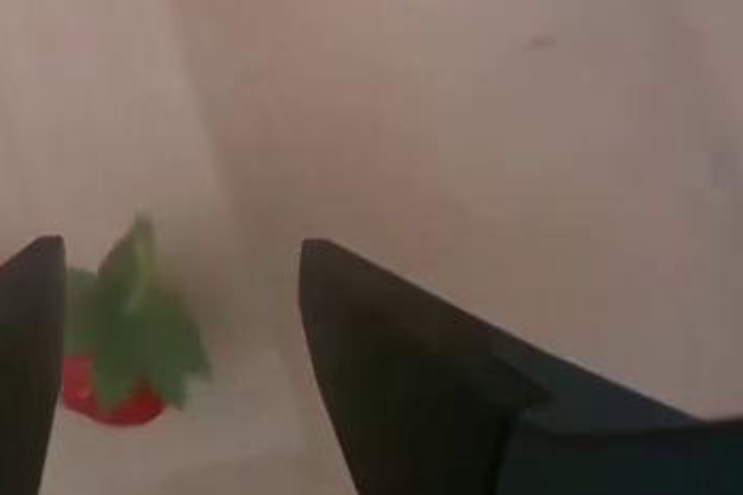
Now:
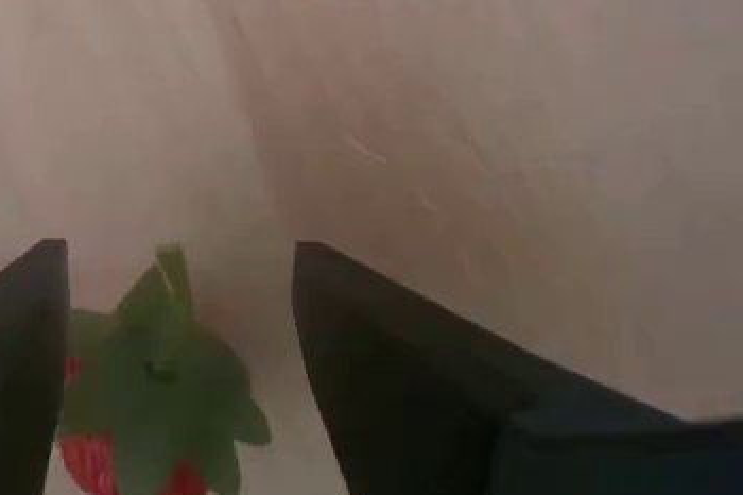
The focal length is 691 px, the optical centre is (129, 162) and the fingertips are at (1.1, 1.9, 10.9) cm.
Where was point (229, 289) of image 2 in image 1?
[192, 272]
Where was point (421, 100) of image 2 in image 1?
[337, 122]
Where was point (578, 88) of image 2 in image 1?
[451, 121]
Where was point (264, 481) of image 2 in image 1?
[210, 407]
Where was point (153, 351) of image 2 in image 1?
[125, 301]
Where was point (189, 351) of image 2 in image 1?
[152, 304]
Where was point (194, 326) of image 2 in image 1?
[156, 285]
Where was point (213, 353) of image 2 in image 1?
[170, 306]
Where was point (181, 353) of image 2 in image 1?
[146, 305]
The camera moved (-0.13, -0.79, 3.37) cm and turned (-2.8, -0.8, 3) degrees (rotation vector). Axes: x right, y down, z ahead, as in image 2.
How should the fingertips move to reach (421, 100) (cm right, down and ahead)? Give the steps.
In image 1: (337, 122)
Lens distortion: small
With the camera's turn undone = (337, 122) rotated by (2.8, 0.8, -3) degrees = (345, 77)
Shift in x = 345 - 421 = -76 px
Pixels from centre = 345 - 129 = 216 px
Depth = (focal length × move right - pixels from centre × move ahead) / shift = (691 × (-0.13) - 216 × 3.37) / (-76) = (-89.83 - 727.92) / (-76) = -817.75 / (-76) = 10.8 cm
Right of the camera = (x - centre x) × depth / focal length = (421 - 129) × 10.8 / 691 = 4.6 cm
Down from the camera = (y - centre y) × depth / focal length = (100 - 162) × 10.8 / 691 = -1.0 cm
Offset = (right, down, depth) - fingertips = (4.6, -1.0, 10.8) - (1.1, 1.9, 10.9) = (3.5, -2.9, -0.1) cm
If I closed now, would that point be between the fingertips? no
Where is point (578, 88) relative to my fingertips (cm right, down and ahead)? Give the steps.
In image 1: (451, 121)
Lens distortion: small
With the camera's turn undone = (451, 121) rotated by (2.8, 0.8, -3) degrees = (461, 69)
Shift in x = 461 - 578 = -117 px
Pixels from centre = 461 - 129 = 332 px
Depth = (focal length × move right - pixels from centre × move ahead) / shift = (691 × (-0.13) - 332 × 3.37) / (-117) = (-89.83 - 1118.84) / (-117) = -1208.67 / (-117) = 10.3 cm
Right of the camera = (x - centre x) × depth / focal length = (578 - 129) × 10.3 / 691 = 6.7 cm
Down from the camera = (y - centre y) × depth / focal length = (88 - 162) × 10.3 / 691 = -1.1 cm
Offset = (right, down, depth) - fingertips = (6.7, -1.1, 10.3) - (1.1, 1.9, 10.9) = (5.6, -3.0, -0.6) cm
If I closed now, would that point be between the fingertips? no
